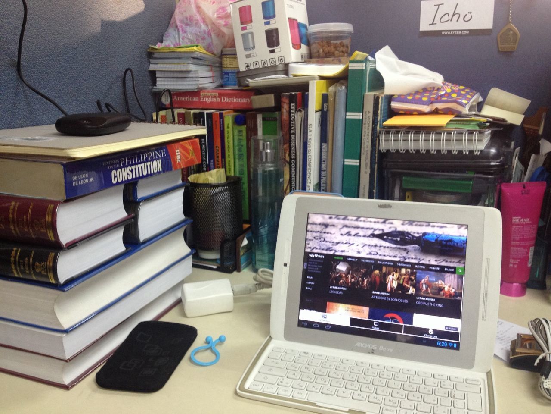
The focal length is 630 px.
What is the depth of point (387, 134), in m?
0.96
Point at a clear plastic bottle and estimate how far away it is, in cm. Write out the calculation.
Pixel: (265, 198)
Opposite edges: (263, 266), (267, 135)
Span in the image = sqrt((267 - 263)^2 + (266 - 135)^2) = 131 px
Physical span: about 22.2 cm
Depth = focal length * physical span / span in the image = 630 * 22.2 / 131 = 106.8 cm
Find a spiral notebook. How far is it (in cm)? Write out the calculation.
Pixel: (434, 140)
Opposite edges: (379, 140), (489, 140)
Span in the image = 489 - 379 = 110 px
Physical span: about 16.4 cm
Depth = focal length * physical span / span in the image = 630 * 16.4 / 110 = 93.9 cm
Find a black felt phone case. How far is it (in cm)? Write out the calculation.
Pixel: (147, 357)
Opposite edges: (102, 387), (192, 326)
Span in the image = sqrt((192 - 102)^2 + (387 - 326)^2) = 109 px
Physical span: about 13.9 cm
Depth = focal length * physical span / span in the image = 630 * 13.9 / 109 = 80.3 cm
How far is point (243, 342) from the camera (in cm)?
84.3
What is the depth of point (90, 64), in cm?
100.7
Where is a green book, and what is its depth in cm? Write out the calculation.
Pixel: (354, 126)
Opposite edges: (348, 196), (357, 60)
Span in the image = sqrt((357 - 348)^2 + (196 - 60)^2) = 136 px
Physical span: about 21.4 cm
Depth = focal length * physical span / span in the image = 630 * 21.4 / 136 = 99.1 cm
